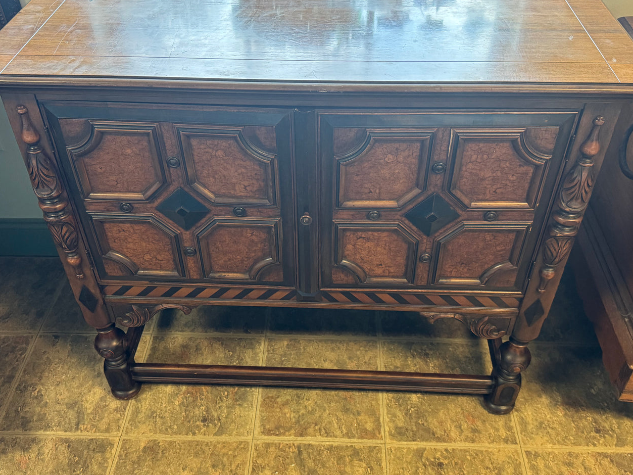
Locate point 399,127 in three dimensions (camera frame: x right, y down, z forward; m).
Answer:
(0.17, -0.22, 1.14)

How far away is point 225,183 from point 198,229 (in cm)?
15

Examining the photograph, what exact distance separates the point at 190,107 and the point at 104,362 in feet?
3.05

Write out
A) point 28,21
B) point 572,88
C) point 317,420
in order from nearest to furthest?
point 572,88 < point 28,21 < point 317,420

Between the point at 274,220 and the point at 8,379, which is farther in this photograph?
the point at 8,379

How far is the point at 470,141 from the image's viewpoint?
116 cm

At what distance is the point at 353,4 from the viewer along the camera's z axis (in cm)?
137

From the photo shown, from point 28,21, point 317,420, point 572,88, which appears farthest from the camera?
point 317,420

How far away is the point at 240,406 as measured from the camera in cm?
172

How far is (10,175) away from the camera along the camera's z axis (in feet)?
6.68

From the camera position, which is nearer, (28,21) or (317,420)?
(28,21)

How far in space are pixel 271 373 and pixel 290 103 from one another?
2.96ft

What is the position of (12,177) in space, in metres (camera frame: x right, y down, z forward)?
(-1.12, -0.22, 2.04)

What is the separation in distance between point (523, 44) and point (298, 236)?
643 millimetres

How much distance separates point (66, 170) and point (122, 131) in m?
0.18

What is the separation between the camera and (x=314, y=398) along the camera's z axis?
1740 millimetres

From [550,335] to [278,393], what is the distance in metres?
0.95

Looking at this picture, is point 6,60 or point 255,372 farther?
point 255,372

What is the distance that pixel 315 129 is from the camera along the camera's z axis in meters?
1.15

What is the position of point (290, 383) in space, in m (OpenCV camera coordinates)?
(-0.08, 0.45, 1.73)

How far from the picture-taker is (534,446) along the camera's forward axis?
63.5 inches

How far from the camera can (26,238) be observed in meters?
2.19

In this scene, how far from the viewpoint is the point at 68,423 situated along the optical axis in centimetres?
168
